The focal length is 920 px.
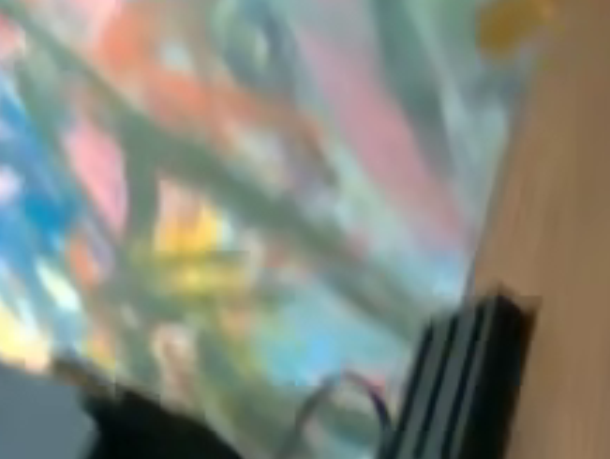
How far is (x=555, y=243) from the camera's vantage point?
0.49 m

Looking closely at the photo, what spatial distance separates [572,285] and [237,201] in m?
0.72

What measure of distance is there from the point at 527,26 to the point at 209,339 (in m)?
0.78

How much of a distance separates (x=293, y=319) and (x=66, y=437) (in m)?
0.98

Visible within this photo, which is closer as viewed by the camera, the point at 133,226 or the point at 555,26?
the point at 555,26

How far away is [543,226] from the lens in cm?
50.9

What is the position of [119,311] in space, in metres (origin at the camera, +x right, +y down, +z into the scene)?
(-0.297, 0.130, 1.456)

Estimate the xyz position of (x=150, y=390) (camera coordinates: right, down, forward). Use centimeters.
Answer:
(-27.3, 28.2, 161.1)

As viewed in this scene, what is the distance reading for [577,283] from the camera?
447mm

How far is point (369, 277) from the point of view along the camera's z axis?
1.15m

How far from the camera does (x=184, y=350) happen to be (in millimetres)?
1467

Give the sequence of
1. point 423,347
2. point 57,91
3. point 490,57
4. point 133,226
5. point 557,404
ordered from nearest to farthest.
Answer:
point 557,404
point 423,347
point 490,57
point 57,91
point 133,226

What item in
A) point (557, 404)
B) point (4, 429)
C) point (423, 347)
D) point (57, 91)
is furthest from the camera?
point (57, 91)

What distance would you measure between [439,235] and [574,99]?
1.560 feet

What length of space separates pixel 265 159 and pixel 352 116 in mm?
144

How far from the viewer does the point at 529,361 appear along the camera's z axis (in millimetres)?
442

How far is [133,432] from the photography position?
32.0 centimetres

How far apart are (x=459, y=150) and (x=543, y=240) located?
1.464ft

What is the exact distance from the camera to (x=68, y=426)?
1.010ft

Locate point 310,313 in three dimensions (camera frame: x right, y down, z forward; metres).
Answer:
(0.007, 0.115, 1.253)

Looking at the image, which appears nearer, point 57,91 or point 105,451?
point 105,451

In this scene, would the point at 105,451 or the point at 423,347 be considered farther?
the point at 423,347

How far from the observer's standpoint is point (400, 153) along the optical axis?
97.2 centimetres
